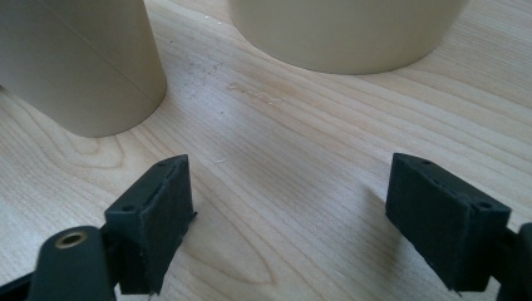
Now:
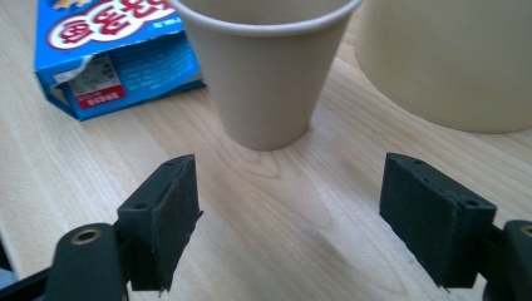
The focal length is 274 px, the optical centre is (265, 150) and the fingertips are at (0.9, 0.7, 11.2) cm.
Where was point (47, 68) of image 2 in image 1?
out of view
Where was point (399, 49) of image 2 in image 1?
out of view
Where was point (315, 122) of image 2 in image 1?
[173, 91]
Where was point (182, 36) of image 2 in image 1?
out of view
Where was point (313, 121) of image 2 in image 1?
[170, 90]
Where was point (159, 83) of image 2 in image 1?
out of view
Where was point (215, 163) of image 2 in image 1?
[37, 162]
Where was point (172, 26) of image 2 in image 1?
out of view
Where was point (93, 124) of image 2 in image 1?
out of view
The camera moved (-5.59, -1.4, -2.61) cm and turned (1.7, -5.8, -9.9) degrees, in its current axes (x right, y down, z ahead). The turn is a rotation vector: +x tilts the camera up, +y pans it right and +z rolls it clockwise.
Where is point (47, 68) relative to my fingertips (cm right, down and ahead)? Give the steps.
In image 1: out of view, so can't triangulate
Depth by eye ≈ 13.1 cm
Right of the camera ≈ -10.6 cm
Down from the camera ≈ -3.9 cm
Offset = (right, down, depth) − fingertips = (-10.6, -3.9, 13.1) − (0.9, 0.7, 11.2) = (-11.5, -4.6, 1.9) cm
Would the fingertips close on that exact spot? no
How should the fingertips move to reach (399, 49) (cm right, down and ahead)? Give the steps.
In image 1: out of view, so can't triangulate
Depth by eye ≈ 15.1 cm
Right of the camera = (x − centre x) × depth / focal length = (399 − 265) × 15.1 / 274 = 7.4 cm
Down from the camera = (y − centre y) × depth / focal length = (49 − 150) × 15.1 / 274 = -5.6 cm
Offset = (right, down, depth) − fingertips = (7.4, -5.6, 15.1) − (0.9, 0.7, 11.2) = (6.5, -6.3, 3.9) cm
Would the fingertips close on that exact spot? no
